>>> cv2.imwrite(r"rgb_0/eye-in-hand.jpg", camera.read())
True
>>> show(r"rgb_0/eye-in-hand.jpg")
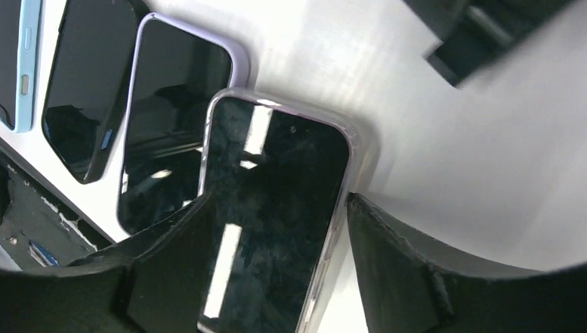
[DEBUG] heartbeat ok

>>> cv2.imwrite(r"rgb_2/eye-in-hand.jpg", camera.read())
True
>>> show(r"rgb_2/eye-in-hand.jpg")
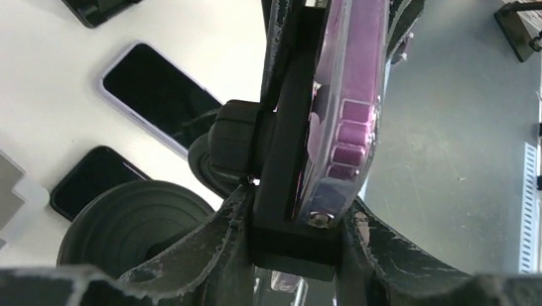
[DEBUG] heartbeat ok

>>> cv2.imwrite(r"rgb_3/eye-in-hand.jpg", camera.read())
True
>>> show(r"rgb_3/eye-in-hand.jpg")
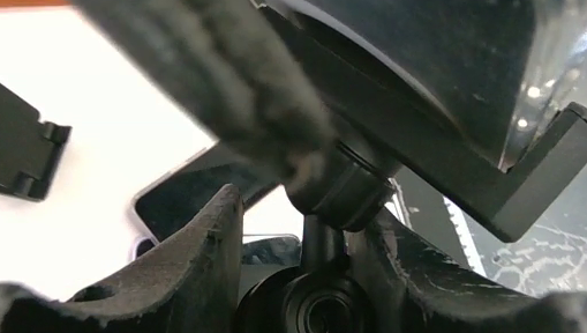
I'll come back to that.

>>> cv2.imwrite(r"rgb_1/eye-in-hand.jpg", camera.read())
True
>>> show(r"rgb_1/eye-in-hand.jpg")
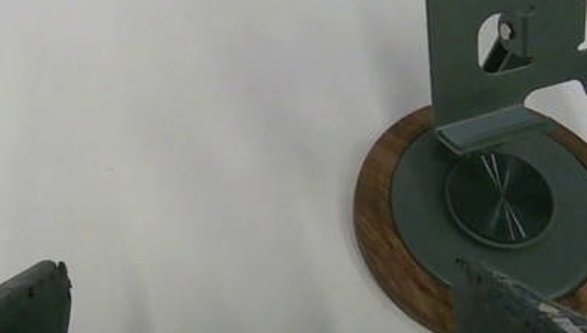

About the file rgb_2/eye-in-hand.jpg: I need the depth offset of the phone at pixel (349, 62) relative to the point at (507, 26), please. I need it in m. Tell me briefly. Approximately -0.713 metres.
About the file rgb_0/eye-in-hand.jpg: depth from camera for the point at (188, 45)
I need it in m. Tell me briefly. Somewhere near 0.168 metres.
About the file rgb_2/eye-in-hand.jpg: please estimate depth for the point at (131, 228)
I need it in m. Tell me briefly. The depth is 0.287 metres.
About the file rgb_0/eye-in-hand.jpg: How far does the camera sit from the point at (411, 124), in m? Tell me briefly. Roughly 0.133 metres from the viewpoint.
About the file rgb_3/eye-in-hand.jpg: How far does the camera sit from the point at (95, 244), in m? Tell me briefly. The camera is 0.441 metres from the point at (95, 244).
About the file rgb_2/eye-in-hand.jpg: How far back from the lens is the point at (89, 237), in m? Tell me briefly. Somewhere near 0.273 metres.
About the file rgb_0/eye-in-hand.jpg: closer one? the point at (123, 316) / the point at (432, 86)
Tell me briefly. The closer one is the point at (123, 316).
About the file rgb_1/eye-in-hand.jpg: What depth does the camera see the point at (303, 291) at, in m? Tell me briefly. Close to 0.212 metres.
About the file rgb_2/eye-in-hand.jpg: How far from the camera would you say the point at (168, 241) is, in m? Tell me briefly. 0.298 metres from the camera.
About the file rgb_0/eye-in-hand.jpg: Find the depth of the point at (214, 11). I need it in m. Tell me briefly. 0.170 metres.
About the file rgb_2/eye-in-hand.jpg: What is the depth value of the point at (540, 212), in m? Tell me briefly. About 0.747 metres from the camera.
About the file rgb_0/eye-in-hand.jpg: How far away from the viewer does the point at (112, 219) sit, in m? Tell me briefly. That's 0.257 metres.
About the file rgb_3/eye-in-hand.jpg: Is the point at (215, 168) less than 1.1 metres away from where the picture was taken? yep
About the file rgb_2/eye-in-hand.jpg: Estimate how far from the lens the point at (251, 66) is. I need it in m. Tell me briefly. Its depth is about 0.534 metres.
